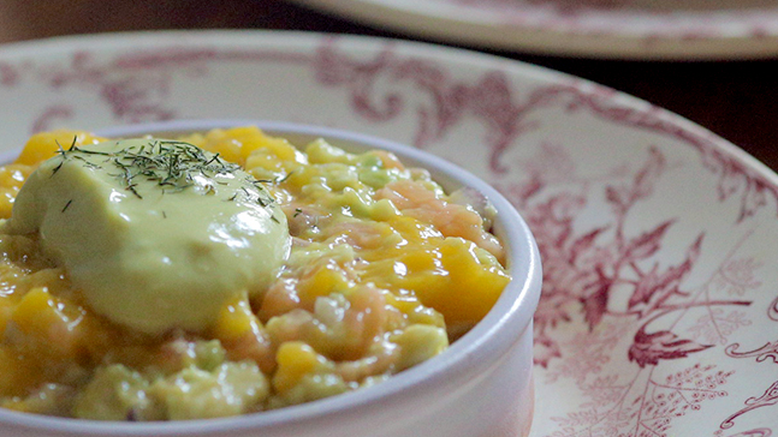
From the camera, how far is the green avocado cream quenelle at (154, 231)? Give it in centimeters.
It's roughly 47.6 centimeters from the lens.
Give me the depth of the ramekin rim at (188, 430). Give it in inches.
Somewhere near 17.7 inches.
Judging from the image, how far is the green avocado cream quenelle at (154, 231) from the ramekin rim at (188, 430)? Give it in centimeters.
I'd say 4.1 centimeters.
